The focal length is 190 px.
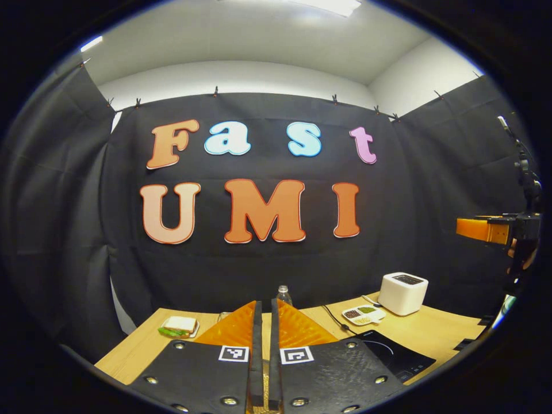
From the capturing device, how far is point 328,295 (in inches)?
30.72

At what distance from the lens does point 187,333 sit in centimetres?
41.3

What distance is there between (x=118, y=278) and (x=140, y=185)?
0.554 m

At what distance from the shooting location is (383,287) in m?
0.603

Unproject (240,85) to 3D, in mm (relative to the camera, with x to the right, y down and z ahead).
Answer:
(-281, -1165, 1214)

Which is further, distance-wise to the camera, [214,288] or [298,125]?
[298,125]

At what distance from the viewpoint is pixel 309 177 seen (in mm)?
852

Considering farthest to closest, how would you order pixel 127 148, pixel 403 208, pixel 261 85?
1. pixel 261 85
2. pixel 403 208
3. pixel 127 148

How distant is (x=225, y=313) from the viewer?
25.68 inches

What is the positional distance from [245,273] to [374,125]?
4.009 feet

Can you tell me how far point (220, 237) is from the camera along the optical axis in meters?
0.771

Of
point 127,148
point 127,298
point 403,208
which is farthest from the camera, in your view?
point 403,208

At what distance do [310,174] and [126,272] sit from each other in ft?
3.561

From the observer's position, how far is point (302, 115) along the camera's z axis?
893 millimetres

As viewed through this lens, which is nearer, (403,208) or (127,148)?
(127,148)

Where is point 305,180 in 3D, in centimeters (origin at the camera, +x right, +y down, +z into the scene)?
(14.0, -13.9, 84.8)

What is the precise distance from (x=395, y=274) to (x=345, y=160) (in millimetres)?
670

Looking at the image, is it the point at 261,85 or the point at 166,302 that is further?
the point at 261,85

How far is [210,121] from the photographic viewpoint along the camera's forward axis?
786 millimetres

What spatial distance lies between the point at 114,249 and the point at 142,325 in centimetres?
45.3

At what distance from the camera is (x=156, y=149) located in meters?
0.719

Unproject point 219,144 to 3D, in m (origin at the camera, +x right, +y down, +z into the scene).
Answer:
(-0.259, -0.334, 0.780)

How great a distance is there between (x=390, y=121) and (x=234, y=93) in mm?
1027
